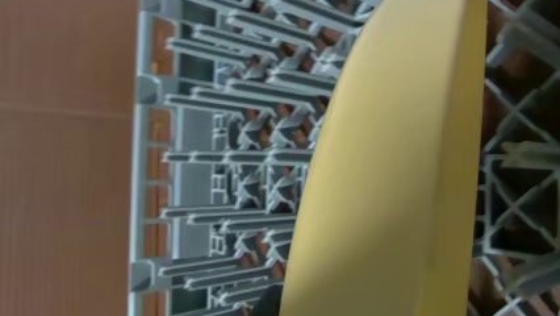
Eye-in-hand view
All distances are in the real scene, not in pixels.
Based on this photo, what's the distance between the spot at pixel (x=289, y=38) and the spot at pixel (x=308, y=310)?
325 mm
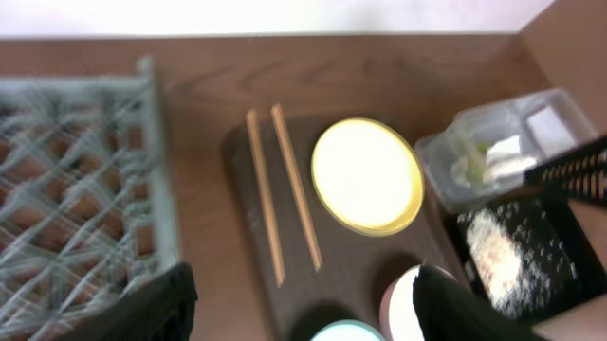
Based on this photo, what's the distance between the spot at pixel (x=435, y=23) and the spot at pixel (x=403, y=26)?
85 mm
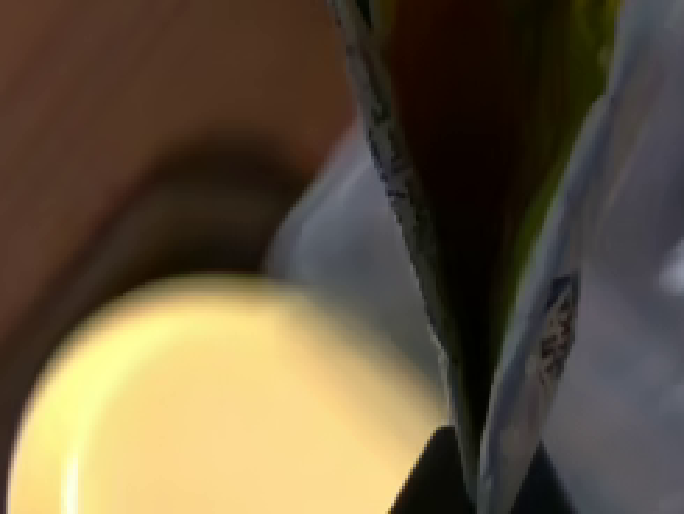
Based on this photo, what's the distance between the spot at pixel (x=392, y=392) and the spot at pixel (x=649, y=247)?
86 mm
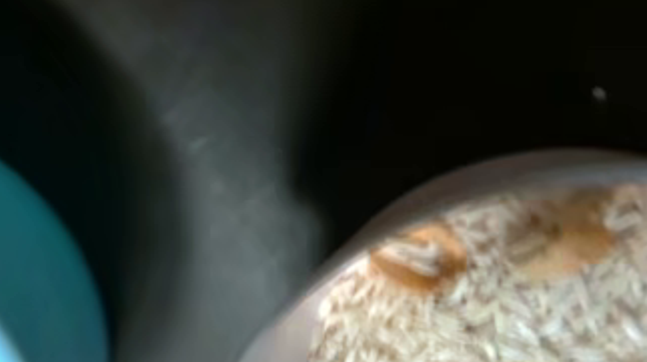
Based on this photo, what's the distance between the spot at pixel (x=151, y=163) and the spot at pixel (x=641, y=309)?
98 mm
